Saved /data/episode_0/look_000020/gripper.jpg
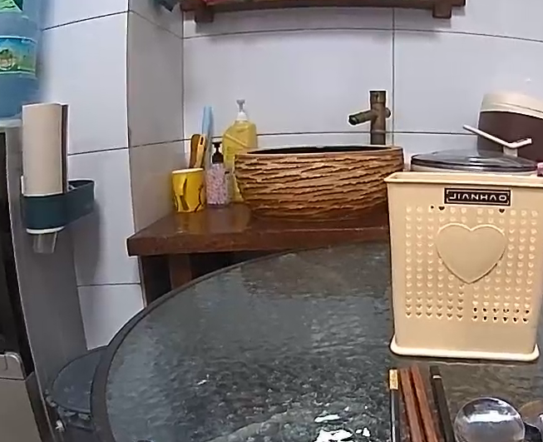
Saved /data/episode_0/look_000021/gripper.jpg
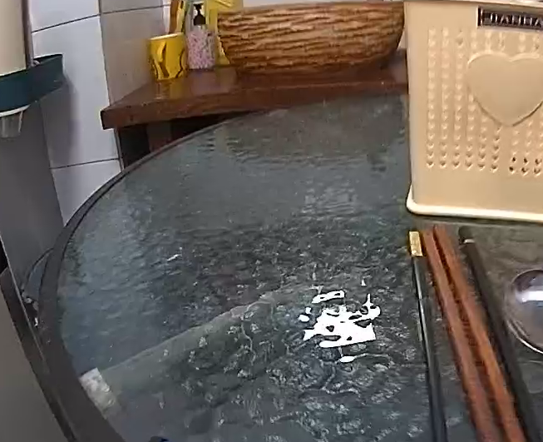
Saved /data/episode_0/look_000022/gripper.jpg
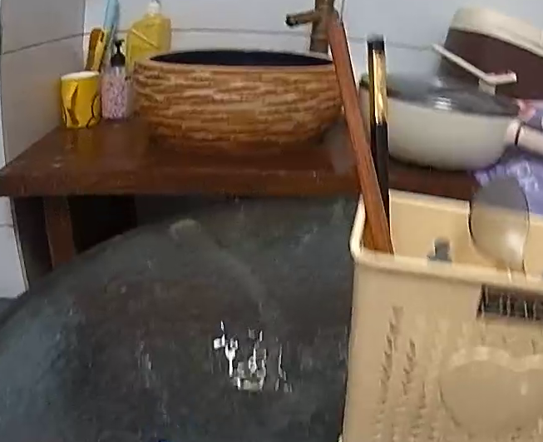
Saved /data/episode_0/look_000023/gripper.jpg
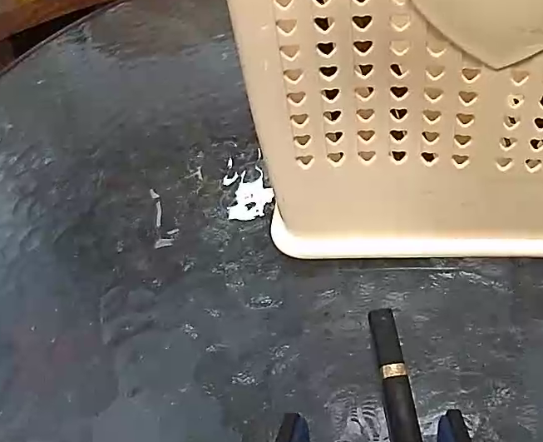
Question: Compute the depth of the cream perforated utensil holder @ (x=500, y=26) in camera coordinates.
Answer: 4.2 in

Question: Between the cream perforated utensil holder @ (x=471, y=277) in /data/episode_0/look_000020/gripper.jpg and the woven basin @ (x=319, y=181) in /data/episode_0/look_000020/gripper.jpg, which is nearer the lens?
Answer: The cream perforated utensil holder

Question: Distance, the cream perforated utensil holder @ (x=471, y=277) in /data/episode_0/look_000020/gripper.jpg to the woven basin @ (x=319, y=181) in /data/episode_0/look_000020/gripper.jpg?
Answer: 25.1 in

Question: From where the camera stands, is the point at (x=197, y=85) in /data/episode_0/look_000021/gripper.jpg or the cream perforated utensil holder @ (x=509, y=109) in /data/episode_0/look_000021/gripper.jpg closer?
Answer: The cream perforated utensil holder @ (x=509, y=109) in /data/episode_0/look_000021/gripper.jpg

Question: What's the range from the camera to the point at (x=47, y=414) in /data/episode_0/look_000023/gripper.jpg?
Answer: 5.8 in

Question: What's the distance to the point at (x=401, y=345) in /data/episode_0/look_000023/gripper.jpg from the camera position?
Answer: 5.7 in

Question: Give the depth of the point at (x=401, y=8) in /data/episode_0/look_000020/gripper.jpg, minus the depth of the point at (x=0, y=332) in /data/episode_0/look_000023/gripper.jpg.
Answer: 45.4 in

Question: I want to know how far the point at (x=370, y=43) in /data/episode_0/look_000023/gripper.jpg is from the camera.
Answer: 4.7 in

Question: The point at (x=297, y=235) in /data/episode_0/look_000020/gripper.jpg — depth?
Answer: 39.4 in

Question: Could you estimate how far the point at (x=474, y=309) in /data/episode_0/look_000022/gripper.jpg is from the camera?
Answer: 6.9 in

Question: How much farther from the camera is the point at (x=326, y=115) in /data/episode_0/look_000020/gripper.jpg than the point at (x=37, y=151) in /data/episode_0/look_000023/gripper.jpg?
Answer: 45.0 in

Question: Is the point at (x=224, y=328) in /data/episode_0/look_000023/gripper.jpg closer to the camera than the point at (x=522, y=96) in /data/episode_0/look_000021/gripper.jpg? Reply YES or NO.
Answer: YES

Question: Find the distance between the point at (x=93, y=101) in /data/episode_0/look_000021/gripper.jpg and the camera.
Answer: 38.8 in

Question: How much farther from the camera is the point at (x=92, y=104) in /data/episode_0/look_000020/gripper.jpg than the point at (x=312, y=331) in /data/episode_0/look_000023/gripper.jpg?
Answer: 36.1 in

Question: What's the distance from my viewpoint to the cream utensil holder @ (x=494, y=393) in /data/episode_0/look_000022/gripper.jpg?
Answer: 7.4 in

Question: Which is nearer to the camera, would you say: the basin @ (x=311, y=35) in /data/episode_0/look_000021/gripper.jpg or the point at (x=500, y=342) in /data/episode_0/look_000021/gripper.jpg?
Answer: The point at (x=500, y=342) in /data/episode_0/look_000021/gripper.jpg

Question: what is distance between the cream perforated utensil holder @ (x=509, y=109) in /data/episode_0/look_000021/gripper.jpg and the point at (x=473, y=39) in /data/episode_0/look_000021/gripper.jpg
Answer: 2.1 in

